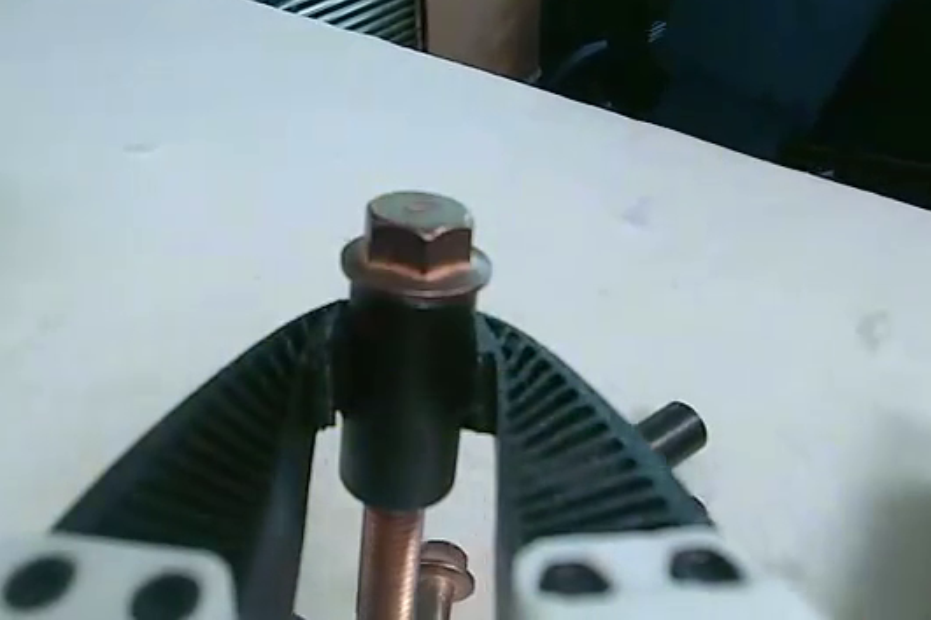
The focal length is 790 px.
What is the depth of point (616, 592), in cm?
7.4
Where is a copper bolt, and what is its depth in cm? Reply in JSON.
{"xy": [388, 545], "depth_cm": 13.5}
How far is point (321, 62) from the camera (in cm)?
53.1
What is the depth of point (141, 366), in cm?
30.1
